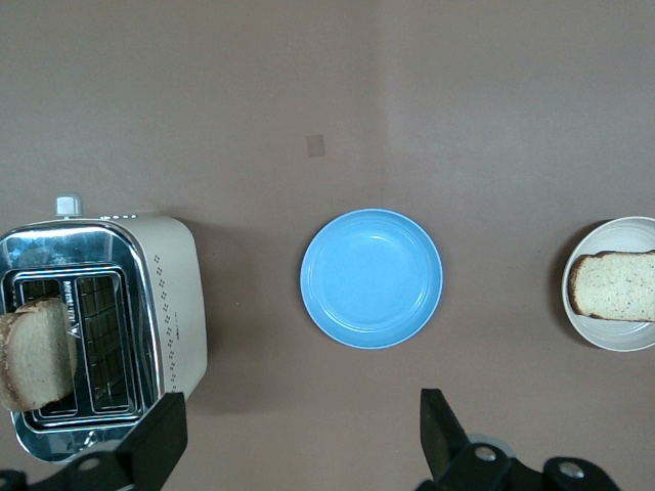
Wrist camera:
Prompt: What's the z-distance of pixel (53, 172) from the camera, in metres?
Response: 0.545 m

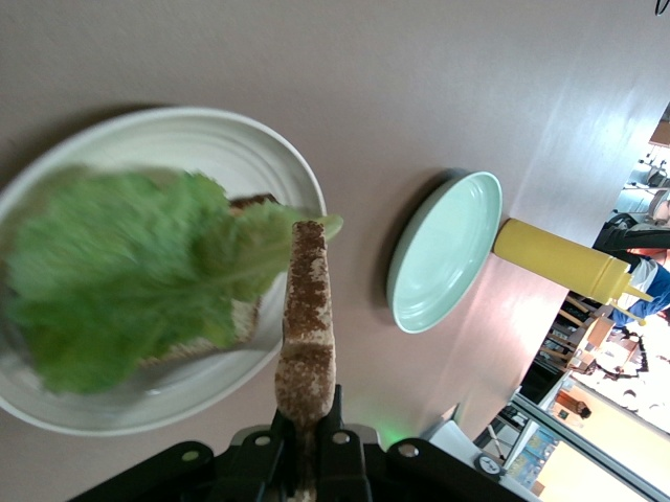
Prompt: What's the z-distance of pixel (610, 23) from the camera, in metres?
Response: 0.555 m

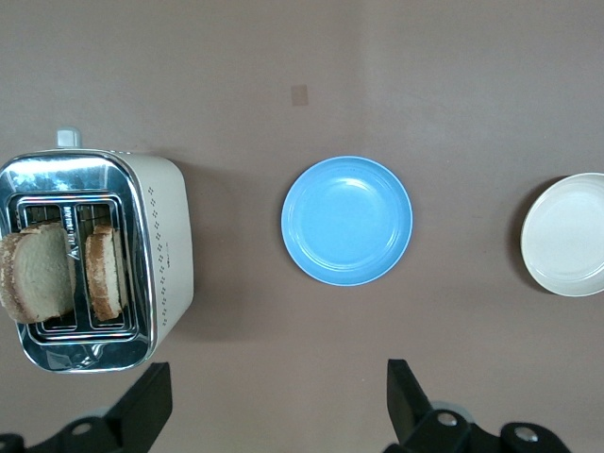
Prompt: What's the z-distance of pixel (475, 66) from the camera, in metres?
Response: 0.543 m

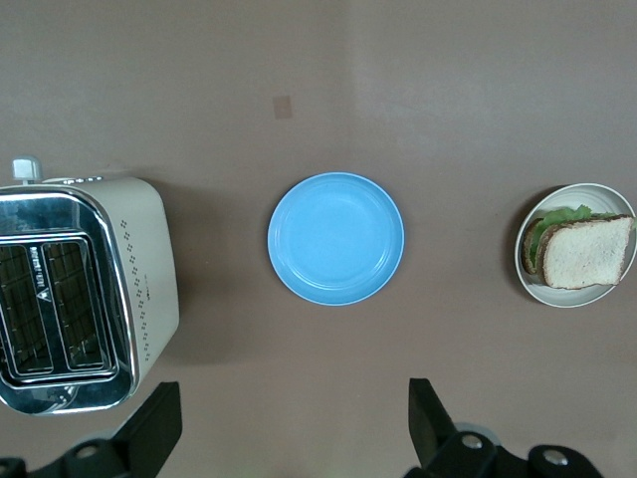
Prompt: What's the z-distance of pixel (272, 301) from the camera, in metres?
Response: 0.598 m

